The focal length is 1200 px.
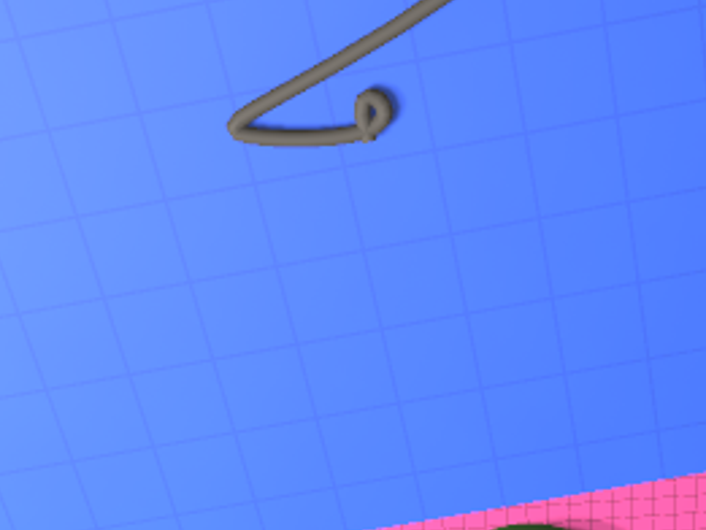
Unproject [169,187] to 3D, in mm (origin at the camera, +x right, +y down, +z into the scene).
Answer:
(-70, -29, 468)

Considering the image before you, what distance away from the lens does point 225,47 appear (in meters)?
0.45

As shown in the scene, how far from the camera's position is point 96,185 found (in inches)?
18.46

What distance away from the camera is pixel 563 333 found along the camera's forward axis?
1.594 ft

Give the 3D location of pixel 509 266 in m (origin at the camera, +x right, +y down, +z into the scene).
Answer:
(0.063, 0.001, 0.475)

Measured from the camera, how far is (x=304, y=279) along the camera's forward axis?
481 millimetres

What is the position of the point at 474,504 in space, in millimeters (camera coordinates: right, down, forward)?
(53, 104, 519)

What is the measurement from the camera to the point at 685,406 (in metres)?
0.50

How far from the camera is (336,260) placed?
0.48 m

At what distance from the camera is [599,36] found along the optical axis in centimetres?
43.8

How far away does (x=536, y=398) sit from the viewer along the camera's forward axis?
19.60 inches

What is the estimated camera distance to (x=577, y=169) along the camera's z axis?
45.8cm
